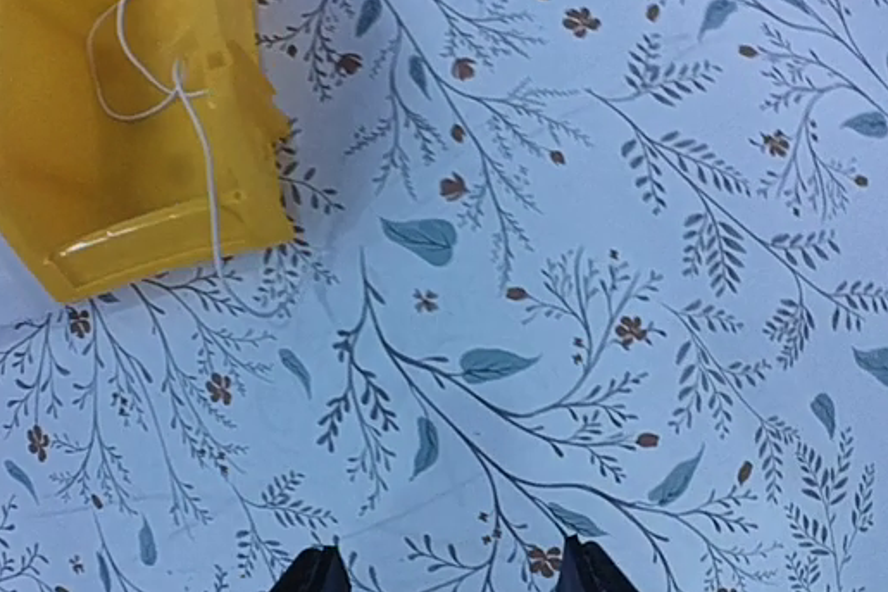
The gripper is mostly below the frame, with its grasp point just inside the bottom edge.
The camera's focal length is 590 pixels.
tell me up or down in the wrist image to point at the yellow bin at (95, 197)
up
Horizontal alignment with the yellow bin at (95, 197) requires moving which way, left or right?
left
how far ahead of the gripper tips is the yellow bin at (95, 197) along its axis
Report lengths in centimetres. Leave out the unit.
18.4
